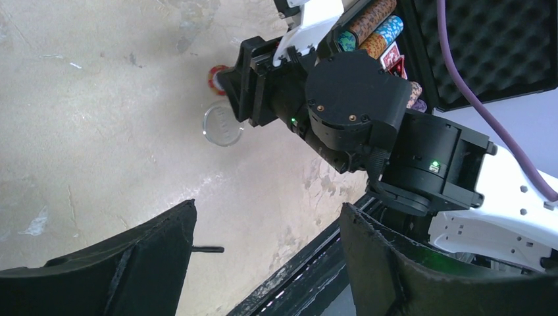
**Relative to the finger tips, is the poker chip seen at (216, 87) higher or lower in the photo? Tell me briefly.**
The poker chip seen at (216, 87) is higher in the photo.

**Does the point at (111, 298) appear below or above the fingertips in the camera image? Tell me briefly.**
The point at (111, 298) appears below the fingertips in the camera image.

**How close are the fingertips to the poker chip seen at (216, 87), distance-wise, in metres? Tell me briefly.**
The distance from the fingertips to the poker chip seen at (216, 87) is 0.266 m.

